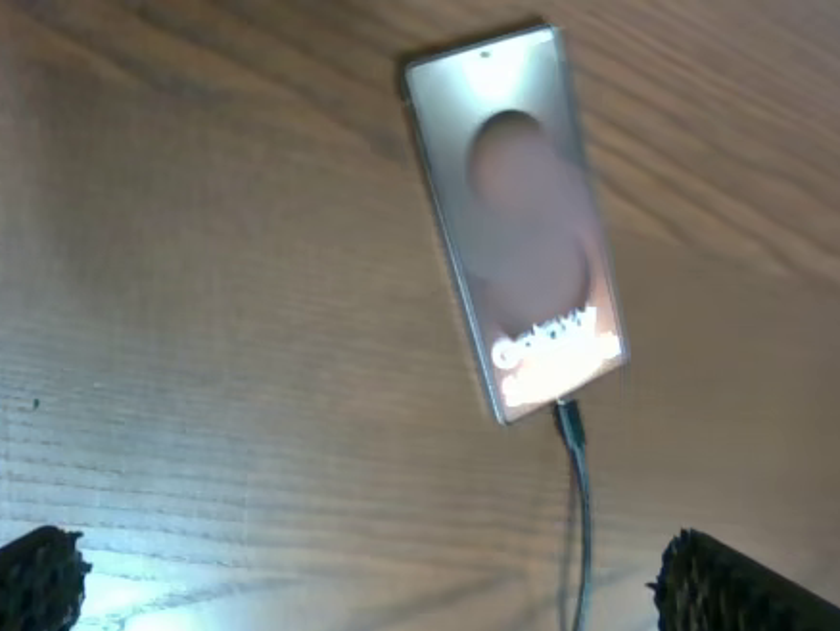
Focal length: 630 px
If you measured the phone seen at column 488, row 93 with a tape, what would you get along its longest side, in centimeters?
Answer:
15.9
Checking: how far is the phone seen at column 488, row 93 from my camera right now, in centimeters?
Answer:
25.6
